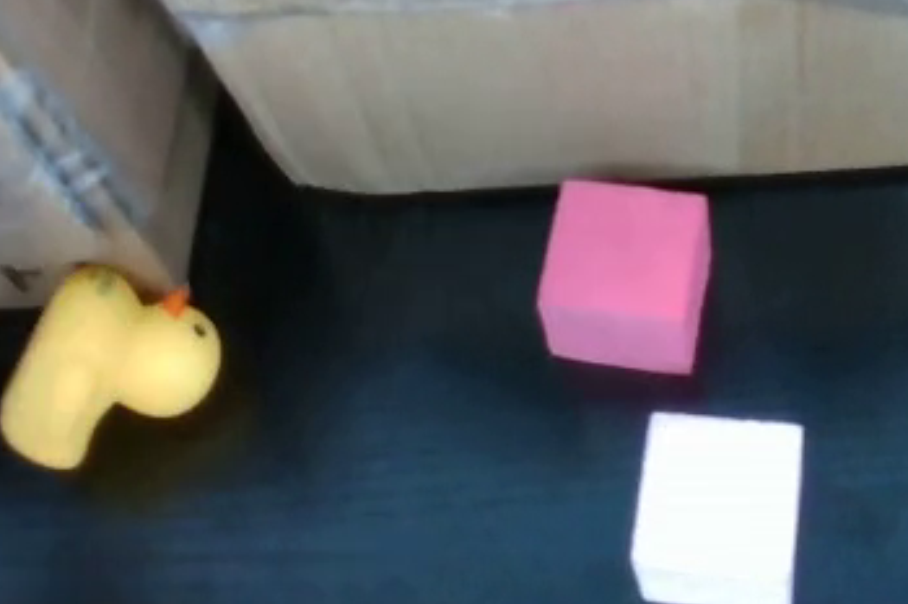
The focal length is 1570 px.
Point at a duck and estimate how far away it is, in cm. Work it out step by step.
Pixel: (105, 351)
Opposite edges: (70, 468), (148, 304)
Span in pixels = √((148 − 70)² + (468 − 304)²) = 182 px
Actual span ≈ 4.5 cm
Distance from the camera = focal length × actual span / span in pixels = 1570 × 4.5 / 182 = 38.8 cm
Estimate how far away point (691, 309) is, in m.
0.412
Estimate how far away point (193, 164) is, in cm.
44.4
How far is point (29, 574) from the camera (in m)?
0.398
